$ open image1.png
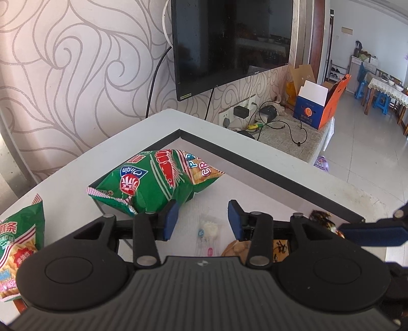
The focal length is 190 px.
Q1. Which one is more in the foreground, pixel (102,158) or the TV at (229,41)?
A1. pixel (102,158)

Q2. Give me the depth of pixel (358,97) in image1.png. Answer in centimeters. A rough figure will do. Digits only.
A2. 322

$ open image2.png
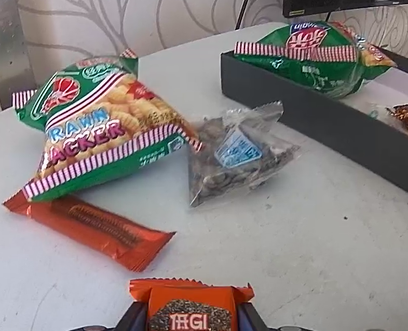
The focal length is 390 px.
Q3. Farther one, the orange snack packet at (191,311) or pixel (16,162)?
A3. pixel (16,162)

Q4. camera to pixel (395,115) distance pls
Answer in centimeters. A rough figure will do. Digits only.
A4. 30

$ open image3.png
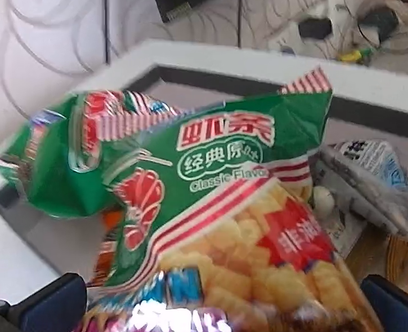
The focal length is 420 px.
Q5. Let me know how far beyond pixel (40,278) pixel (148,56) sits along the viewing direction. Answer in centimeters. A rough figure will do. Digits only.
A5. 22

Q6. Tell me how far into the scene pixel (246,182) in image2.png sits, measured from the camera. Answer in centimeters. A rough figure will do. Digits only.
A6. 24

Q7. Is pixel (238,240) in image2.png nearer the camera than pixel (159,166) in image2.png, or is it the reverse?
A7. pixel (238,240) in image2.png

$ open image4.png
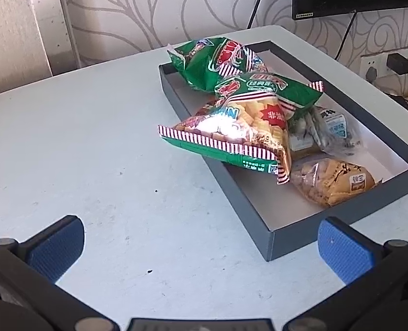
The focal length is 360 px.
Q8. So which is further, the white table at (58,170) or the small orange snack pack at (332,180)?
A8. white table

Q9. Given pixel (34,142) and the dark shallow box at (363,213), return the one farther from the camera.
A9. pixel (34,142)

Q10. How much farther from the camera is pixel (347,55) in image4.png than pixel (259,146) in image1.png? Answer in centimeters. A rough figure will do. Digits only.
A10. 58

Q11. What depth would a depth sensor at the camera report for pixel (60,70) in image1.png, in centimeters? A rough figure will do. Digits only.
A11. 30

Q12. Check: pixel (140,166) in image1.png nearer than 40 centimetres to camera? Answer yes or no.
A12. yes

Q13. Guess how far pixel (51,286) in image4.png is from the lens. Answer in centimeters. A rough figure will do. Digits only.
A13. 8

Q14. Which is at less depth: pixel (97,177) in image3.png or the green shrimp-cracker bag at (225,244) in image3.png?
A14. green shrimp-cracker bag at (225,244) in image3.png

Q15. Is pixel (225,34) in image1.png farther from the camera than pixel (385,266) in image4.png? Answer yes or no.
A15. yes

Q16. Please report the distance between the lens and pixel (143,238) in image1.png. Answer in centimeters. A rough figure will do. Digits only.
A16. 8

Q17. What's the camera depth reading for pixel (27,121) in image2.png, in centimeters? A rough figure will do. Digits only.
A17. 28

